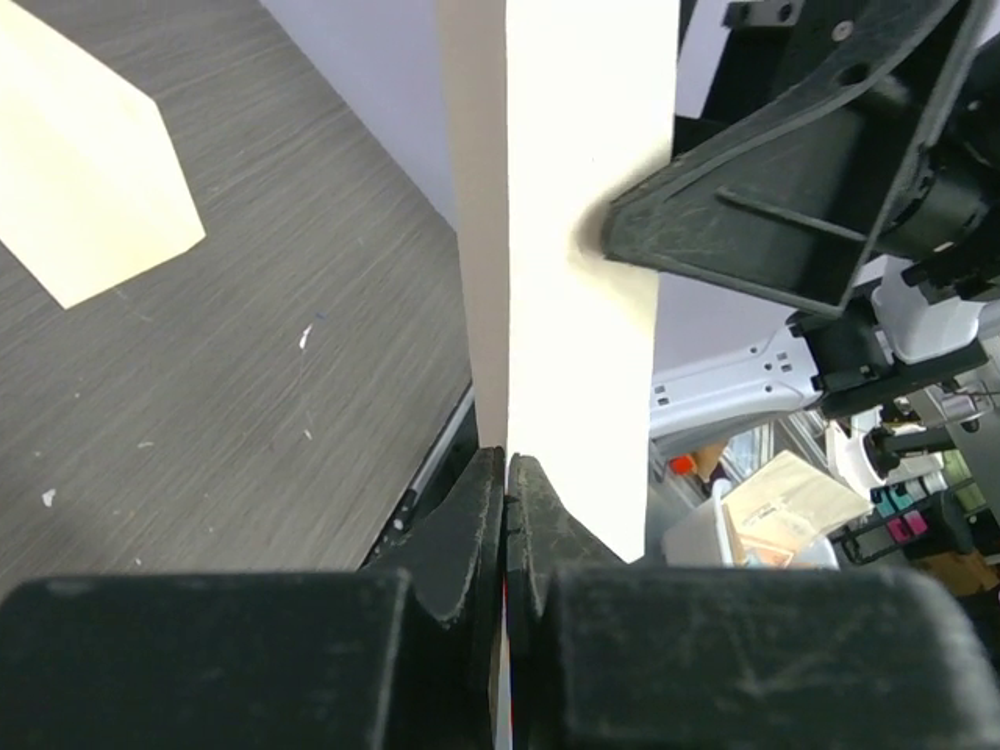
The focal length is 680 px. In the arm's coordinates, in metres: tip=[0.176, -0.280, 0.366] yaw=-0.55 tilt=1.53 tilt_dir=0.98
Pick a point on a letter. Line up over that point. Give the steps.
Letter: at (586, 235)
Going straight down, the gripper lands at: (40, 698)
Offset right in the picture ≈ 0.008 m
Offset up in the picture ≈ 0.060 m
Picture right, in the arm's axes = (cos(yaw), sin(yaw)) = (cos(-0.55), sin(-0.55)) = (0.853, -0.523)
Picture up, in the arm's axes = (-sin(yaw), cos(yaw)) = (0.523, 0.853)
Move = offset right × picture right + offset up × picture up = 0.008 × (0.853, -0.523) + 0.060 × (0.523, 0.853) = (0.038, 0.047) m
Goal = tip + move = (0.176, -0.280) + (0.038, 0.047) = (0.214, -0.233) m
Distance to move = √(0.038² + 0.047²) = 0.060 m
Lined up before moving (within 0.02 m)? 0.060 ≥ 0.02, so no
